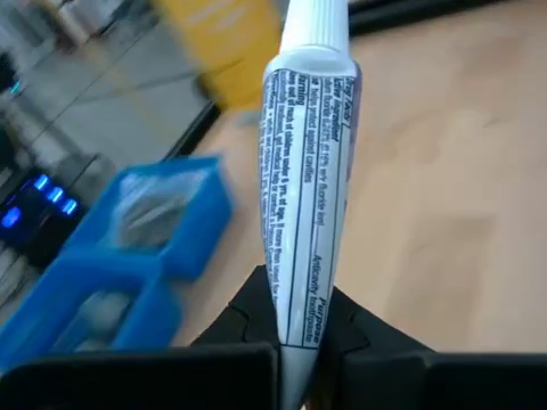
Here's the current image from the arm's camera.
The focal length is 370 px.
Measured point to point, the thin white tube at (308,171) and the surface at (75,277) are 13.5 inches apart.
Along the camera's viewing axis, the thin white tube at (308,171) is 2.7 inches out.
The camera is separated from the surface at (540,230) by 8.8 inches.
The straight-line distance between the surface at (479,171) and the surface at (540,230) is 2.4 inches.
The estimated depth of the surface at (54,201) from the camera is 85.4 inches.
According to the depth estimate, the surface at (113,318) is 10.7 inches from the camera.
